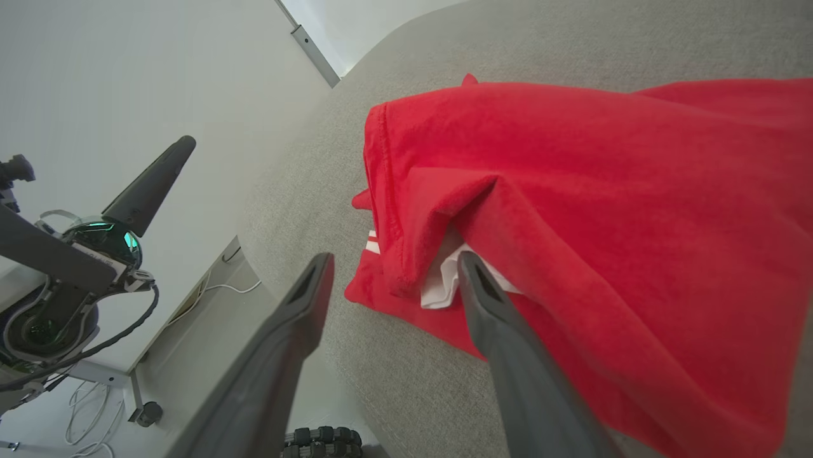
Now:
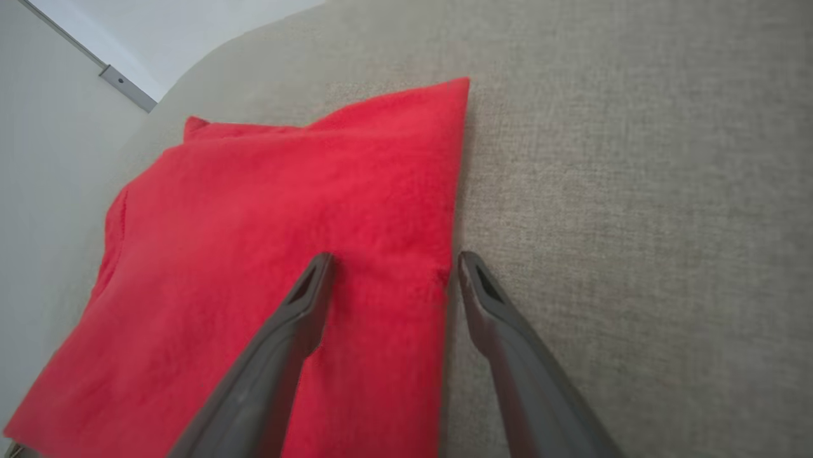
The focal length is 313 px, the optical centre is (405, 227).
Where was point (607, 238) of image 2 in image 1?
out of view
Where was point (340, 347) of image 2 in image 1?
[719, 252]
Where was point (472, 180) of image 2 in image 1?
out of view
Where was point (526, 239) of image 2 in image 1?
out of view
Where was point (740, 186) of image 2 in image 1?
out of view
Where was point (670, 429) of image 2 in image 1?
out of view
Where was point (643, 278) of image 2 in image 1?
out of view
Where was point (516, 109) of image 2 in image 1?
out of view
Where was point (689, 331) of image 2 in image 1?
out of view
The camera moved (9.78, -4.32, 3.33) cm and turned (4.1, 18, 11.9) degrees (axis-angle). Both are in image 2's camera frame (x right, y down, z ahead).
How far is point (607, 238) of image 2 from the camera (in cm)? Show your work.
Match in image 1: out of view, so can't triangulate
Depth by eye ≈ 9.8 cm
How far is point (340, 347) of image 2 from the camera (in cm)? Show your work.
Match in image 1: (719, 252)
Lens distortion: too large to triangulate
Depth by eye ≈ 10.7 cm
